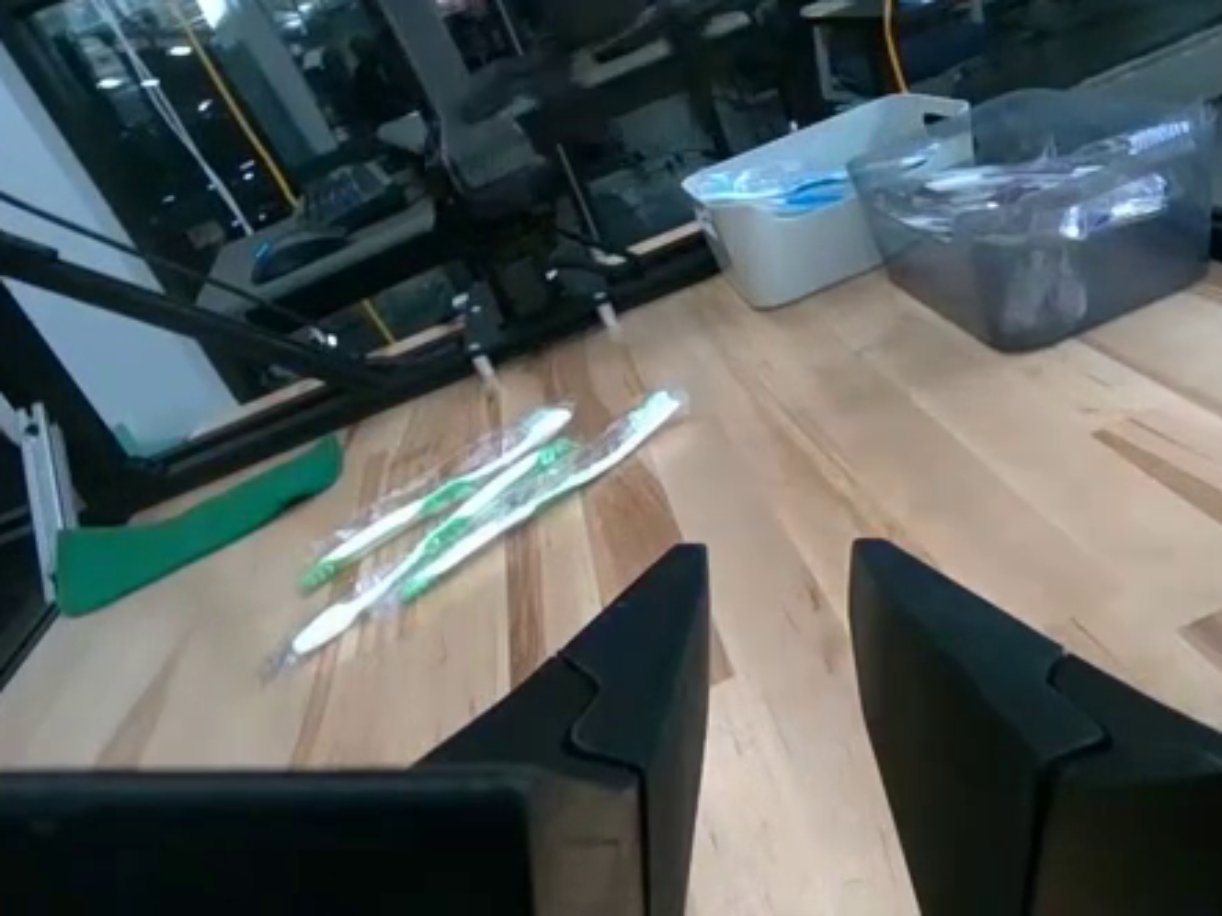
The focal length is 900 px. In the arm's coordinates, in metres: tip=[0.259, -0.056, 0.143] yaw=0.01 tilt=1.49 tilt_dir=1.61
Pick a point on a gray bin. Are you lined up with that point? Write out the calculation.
Gray bin: pixel (1030, 263)
Spot straight below the gripper: below the picture
Offset right in the picture ≈ 0.118 m
Offset up in the picture ≈ 0.344 m
Picture right, in the arm's axes = (cos(yaw), sin(yaw)) = (cos(0.01), sin(0.01)) = (1.000, 0.010)
Picture up, in the arm's axes = (-sin(yaw), cos(yaw)) = (-0.010, 1.000)
Move = offset right × picture right + offset up × picture up = 0.118 × (1.000, 0.010) + 0.344 × (-0.010, 1.000) = (0.115, 0.345) m
Target = tip + move = (0.259, -0.056) + (0.115, 0.345) = (0.374, 0.289) m
Distance to move = √(0.115² + 0.345²) = 0.364 m
Lined up (within 0.02 m)? 0.364 ≥ 0.02, so no
